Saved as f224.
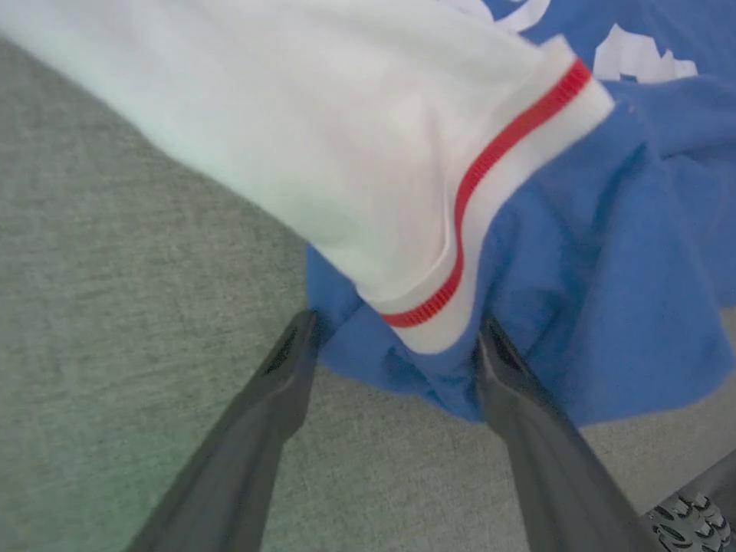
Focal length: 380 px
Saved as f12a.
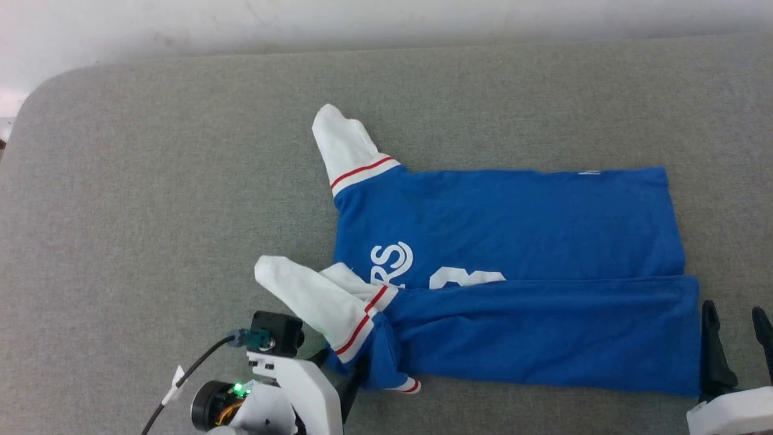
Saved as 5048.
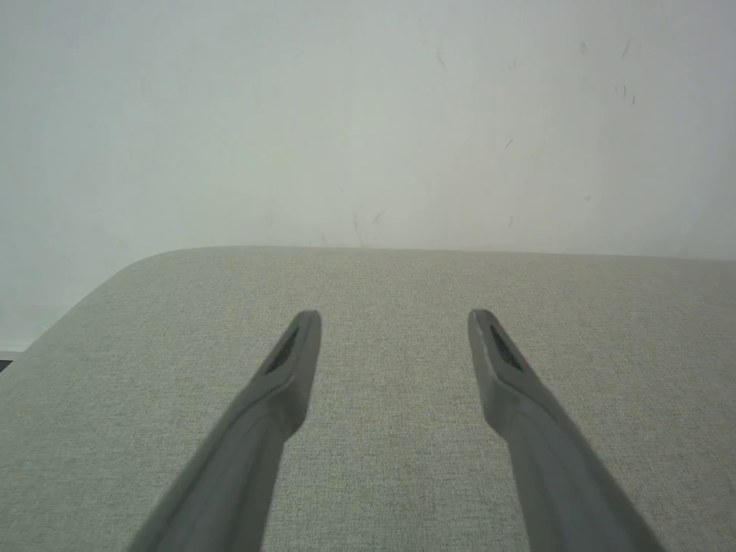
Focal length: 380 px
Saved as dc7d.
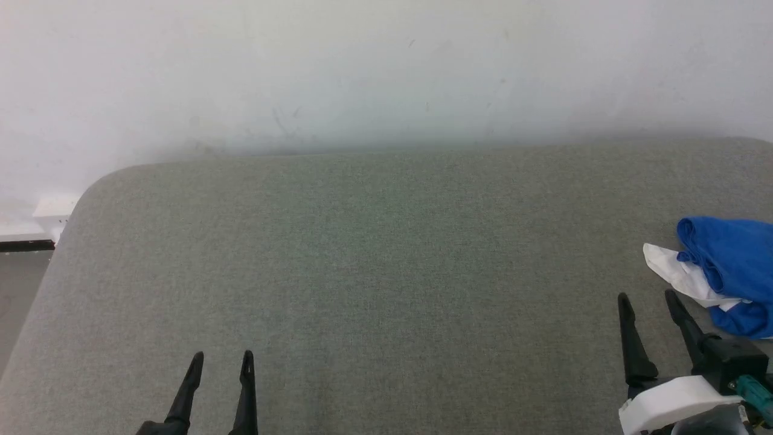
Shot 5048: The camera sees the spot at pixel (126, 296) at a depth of 17 in.
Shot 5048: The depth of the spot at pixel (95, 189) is 25 in.
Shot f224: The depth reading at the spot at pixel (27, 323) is 3 in.
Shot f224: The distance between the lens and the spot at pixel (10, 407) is 3 in.
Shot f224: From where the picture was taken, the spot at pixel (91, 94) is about 3 in away.
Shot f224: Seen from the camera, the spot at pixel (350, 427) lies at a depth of 4 in.
